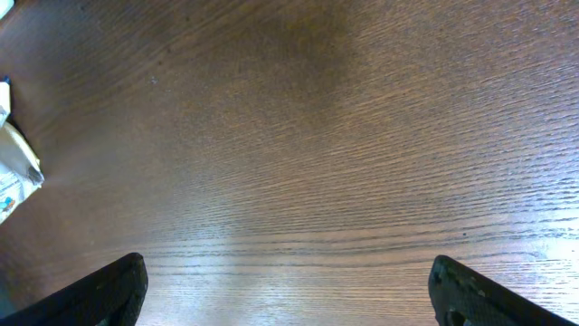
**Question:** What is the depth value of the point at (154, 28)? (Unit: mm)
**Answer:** 204 mm.

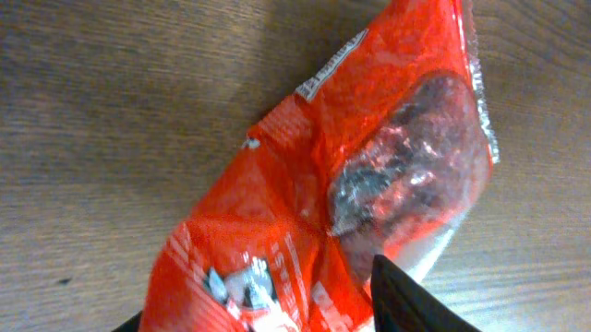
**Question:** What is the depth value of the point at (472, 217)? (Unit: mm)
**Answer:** 180 mm.

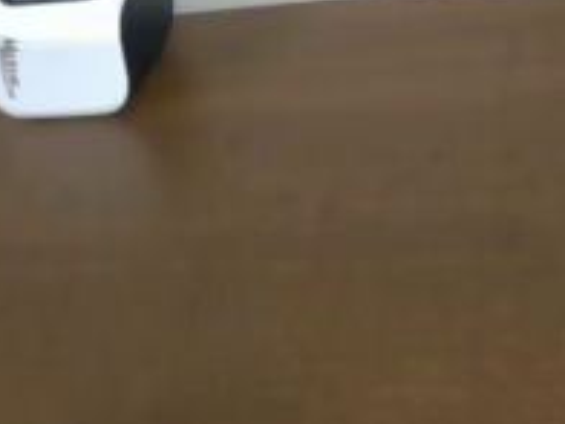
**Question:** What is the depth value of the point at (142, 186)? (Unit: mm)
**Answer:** 475 mm.

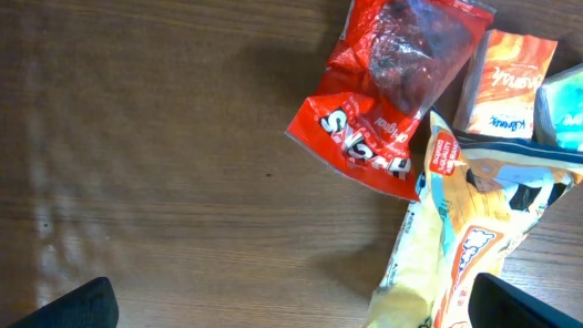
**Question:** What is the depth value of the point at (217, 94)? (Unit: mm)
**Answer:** 284 mm.

